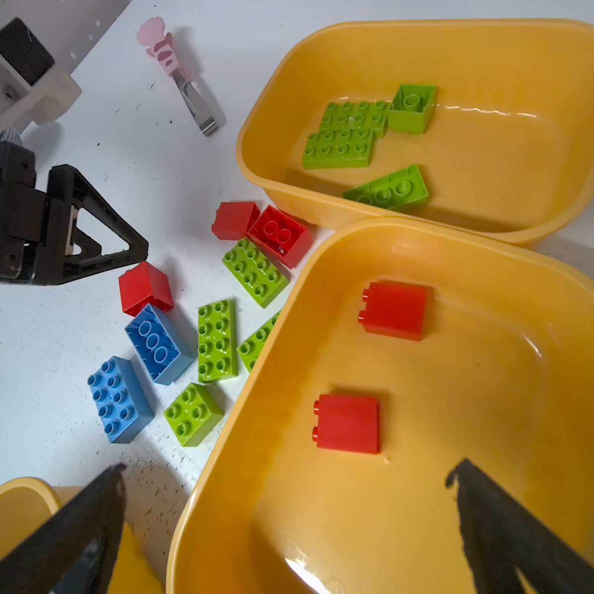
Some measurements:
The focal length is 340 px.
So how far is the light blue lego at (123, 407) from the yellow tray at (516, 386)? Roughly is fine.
About 29 centimetres.
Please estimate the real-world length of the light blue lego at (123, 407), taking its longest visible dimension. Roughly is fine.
It's about 7 centimetres long.
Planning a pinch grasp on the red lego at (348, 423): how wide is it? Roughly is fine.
Somewhere near 4 centimetres.
